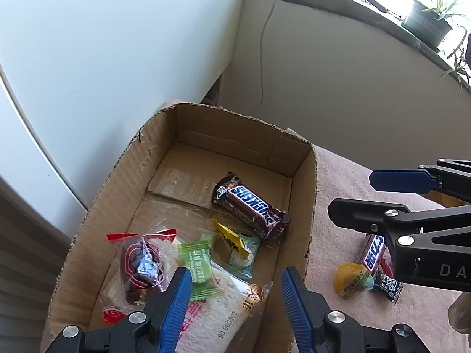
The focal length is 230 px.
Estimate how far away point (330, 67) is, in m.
0.524
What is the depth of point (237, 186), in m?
0.232
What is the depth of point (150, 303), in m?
0.085
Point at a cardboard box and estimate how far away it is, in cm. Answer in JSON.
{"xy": [168, 171], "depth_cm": 24.8}
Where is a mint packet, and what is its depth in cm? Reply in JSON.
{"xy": [193, 254], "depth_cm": 17.9}
